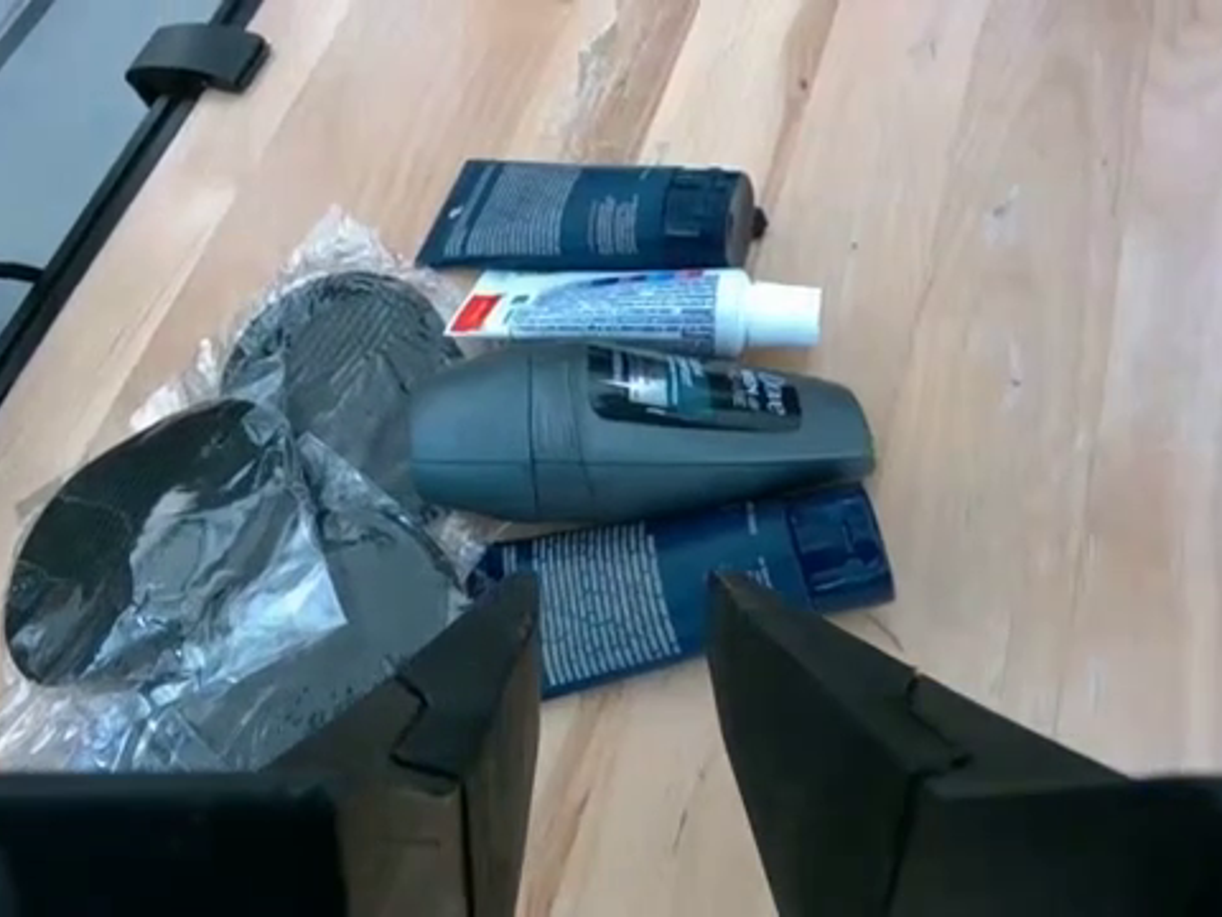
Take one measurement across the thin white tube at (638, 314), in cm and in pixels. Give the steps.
True size ≈ 10.2 cm
Edge pixels: (454, 314), (818, 314)
Size in pixels = 818 - 454 = 364 px
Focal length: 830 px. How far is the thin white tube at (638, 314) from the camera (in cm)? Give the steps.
Distance from the camera = focal length × true size / size in pixels = 830 × 10.2 / 364 = 23.3 cm
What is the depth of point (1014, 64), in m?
0.26
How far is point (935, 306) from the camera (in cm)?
22.6
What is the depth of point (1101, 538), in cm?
19.2
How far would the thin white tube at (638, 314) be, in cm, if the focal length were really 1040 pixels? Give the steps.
Distance from the camera = focal length × true size / size in pixels = 1040 × 10.2 / 364 = 29.1 cm
